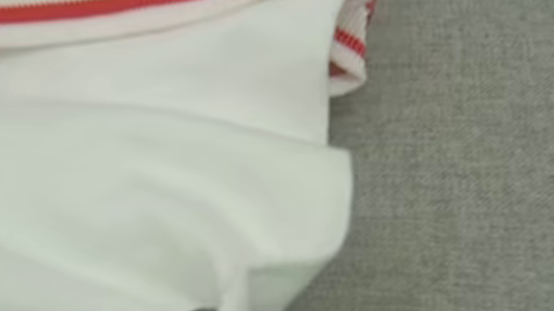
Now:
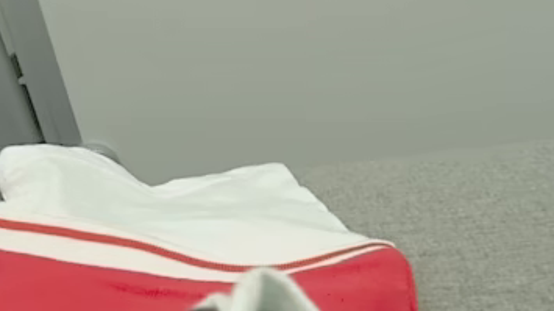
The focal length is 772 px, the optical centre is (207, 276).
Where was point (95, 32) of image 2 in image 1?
out of view
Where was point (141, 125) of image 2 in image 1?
out of view
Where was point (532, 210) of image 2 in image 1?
out of view
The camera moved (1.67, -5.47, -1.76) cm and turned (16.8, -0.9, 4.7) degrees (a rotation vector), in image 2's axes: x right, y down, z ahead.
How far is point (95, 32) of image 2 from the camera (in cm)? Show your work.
Same point in image 1: out of view, so can't triangulate
Estimated depth ≈ 57.9 cm
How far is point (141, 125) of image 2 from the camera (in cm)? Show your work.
Same point in image 1: out of view, so can't triangulate
Estimated depth ≈ 62.9 cm
